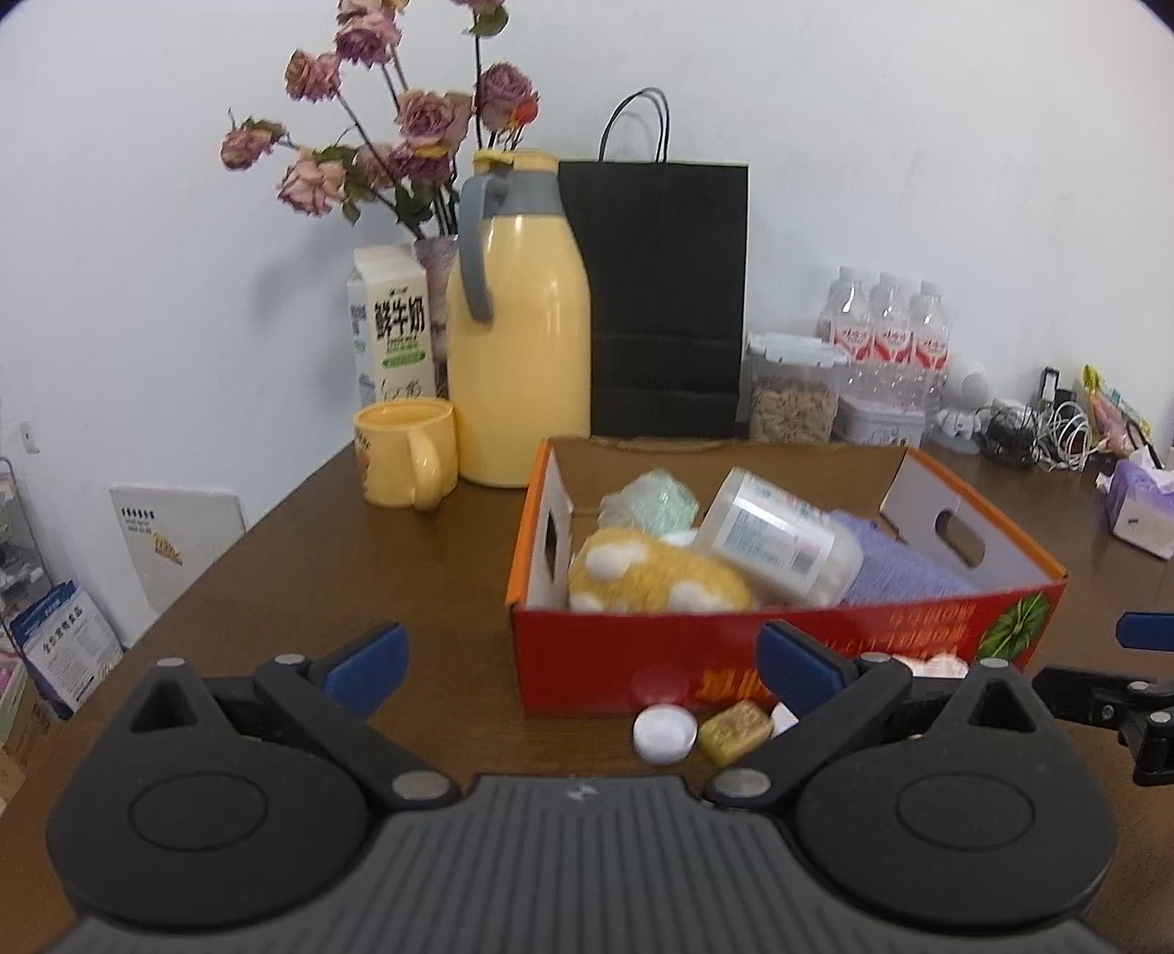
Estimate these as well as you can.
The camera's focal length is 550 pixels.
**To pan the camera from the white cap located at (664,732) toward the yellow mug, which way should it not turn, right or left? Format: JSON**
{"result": "right"}

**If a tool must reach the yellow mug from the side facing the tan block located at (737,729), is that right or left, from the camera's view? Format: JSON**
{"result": "right"}

